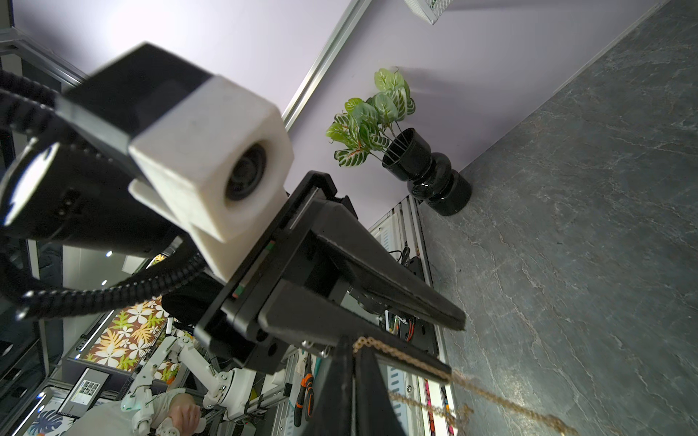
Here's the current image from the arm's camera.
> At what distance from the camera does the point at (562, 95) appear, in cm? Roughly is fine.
Roughly 46 cm.
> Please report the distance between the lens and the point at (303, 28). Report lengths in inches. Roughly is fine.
Roughly 19 in.
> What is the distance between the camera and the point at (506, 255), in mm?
Roughly 392 mm.
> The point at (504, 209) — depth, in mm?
Roughly 437 mm.
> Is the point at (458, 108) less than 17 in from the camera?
No.
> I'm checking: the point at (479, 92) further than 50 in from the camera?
No.
